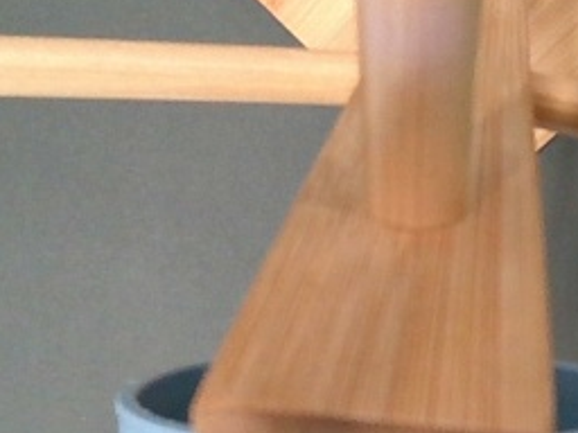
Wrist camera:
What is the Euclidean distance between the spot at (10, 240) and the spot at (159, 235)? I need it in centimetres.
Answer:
7.9 centimetres
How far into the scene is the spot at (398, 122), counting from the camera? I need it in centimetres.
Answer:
7.8 centimetres
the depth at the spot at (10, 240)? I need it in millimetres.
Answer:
476 millimetres
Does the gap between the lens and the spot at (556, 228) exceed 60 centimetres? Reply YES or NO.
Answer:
NO
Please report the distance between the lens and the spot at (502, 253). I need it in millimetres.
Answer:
81 millimetres
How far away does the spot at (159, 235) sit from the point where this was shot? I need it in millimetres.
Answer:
456 millimetres
